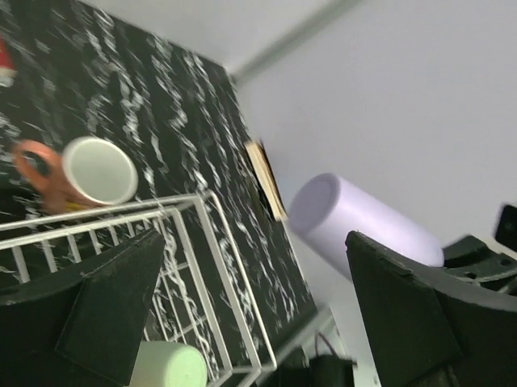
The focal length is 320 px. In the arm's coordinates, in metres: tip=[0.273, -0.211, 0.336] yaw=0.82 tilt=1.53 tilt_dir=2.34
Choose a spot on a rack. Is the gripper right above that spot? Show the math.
Rack: pixel (61, 233)
Where the gripper would land: (6, 336)
Error right in the picture ≈ -0.004 m
Error up in the picture ≈ 0.101 m
Picture right, in the arm's axes = (cos(yaw), sin(yaw)) = (cos(0.82), sin(0.82)) = (0.682, 0.731)
Picture up, in the arm's axes = (-sin(yaw), cos(yaw)) = (-0.731, 0.682)
Move = error right * picture right + error up * picture up = -0.004 * (0.682, 0.731) + 0.101 * (-0.731, 0.682) = (-0.077, 0.066) m
Goal = tip + move = (0.273, -0.211) + (-0.077, 0.066) = (0.196, -0.145) m
Length of the move = sqrt((-0.077)^2 + 0.066^2) = 0.101 m
Lined up (within 0.02 m)? 0.101 >= 0.02, so no
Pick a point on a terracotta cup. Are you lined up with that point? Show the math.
Terracotta cup: pixel (94, 175)
Where the gripper would land: (6, 336)
Error right in the picture ≈ -0.006 m (measured in the arm's xy plane; from this camera angle, the point appears right of the landing spot)
Error up in the picture ≈ 0.165 m
Picture right, in the arm's axes = (cos(yaw), sin(yaw)) = (cos(0.82), sin(0.82)) = (0.682, 0.731)
Picture up, in the arm's axes = (-sin(yaw), cos(yaw)) = (-0.731, 0.682)
Move = error right * picture right + error up * picture up = -0.006 * (0.682, 0.731) + 0.165 * (-0.731, 0.682) = (-0.125, 0.108) m
Goal = tip + move = (0.273, -0.211) + (-0.125, 0.108) = (0.148, -0.103) m
Length of the move = sqrt((-0.125)^2 + 0.108^2) = 0.165 m
Lined up (within 0.02 m)? 0.165 >= 0.02, so no
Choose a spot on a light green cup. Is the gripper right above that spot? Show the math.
Light green cup: pixel (166, 364)
Where the gripper would land: (6, 336)
Error right in the picture ≈ 0.092 m
Error up in the picture ≈ -0.028 m
Picture right, in the arm's axes = (cos(yaw), sin(yaw)) = (cos(0.82), sin(0.82)) = (0.682, 0.731)
Picture up, in the arm's axes = (-sin(yaw), cos(yaw)) = (-0.731, 0.682)
Move = error right * picture right + error up * picture up = 0.092 * (0.682, 0.731) + (-0.028) * (-0.731, 0.682) = (0.083, 0.048) m
Goal = tip + move = (0.273, -0.211) + (0.083, 0.048) = (0.356, -0.163) m
Length of the move = sqrt(0.083^2 + 0.048^2) = 0.096 m
Lined up (within 0.02 m)? 0.096 >= 0.02, so no
